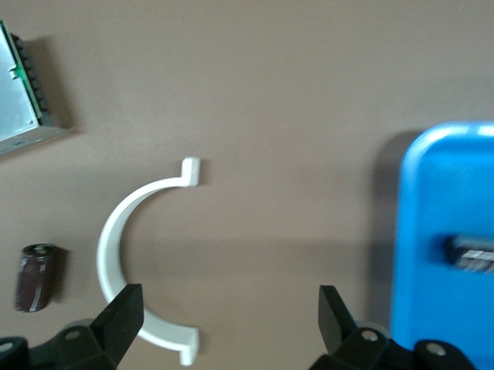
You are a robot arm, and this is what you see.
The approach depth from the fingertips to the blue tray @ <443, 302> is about 0.108 metres.
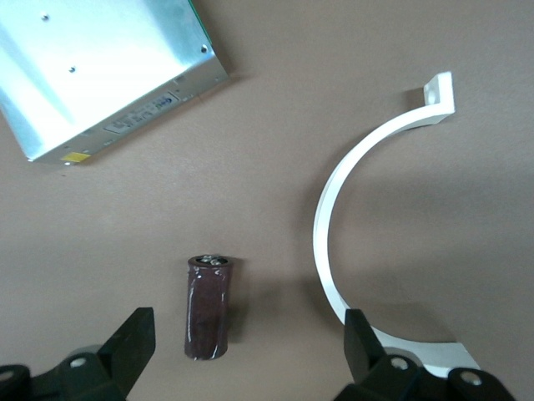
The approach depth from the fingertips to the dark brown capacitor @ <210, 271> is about 0.038 metres.
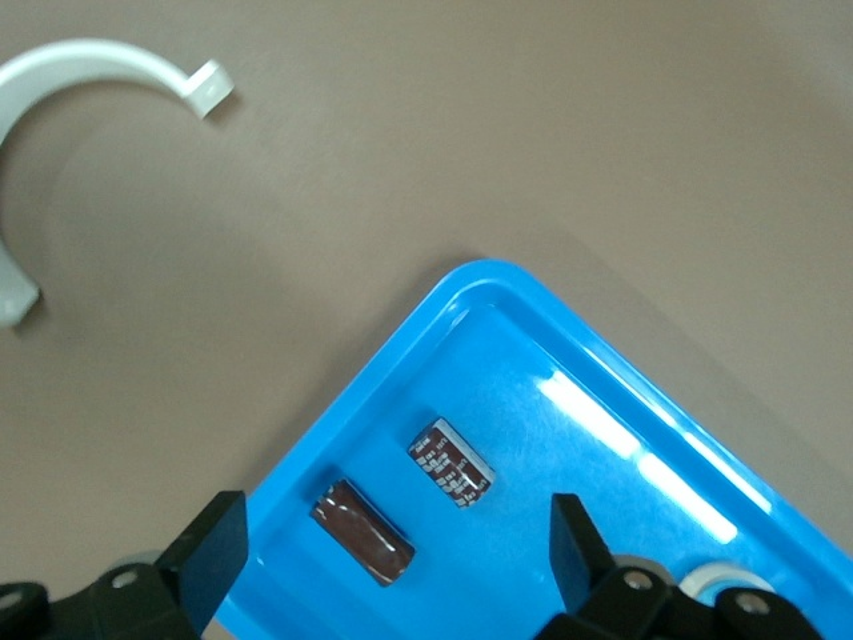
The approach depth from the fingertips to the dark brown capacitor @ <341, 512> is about 0.118 metres.
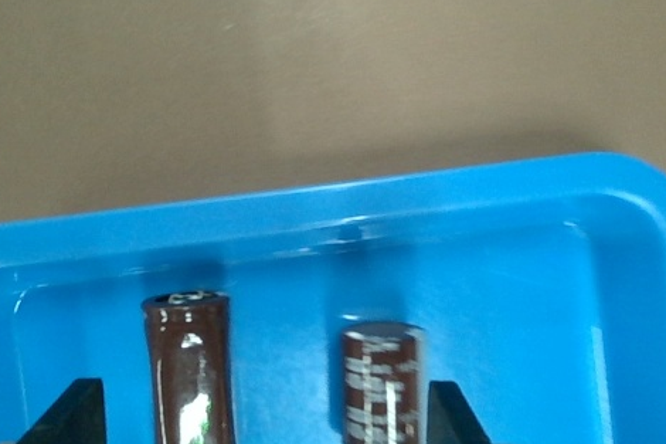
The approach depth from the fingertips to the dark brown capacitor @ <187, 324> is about 0.009 metres.
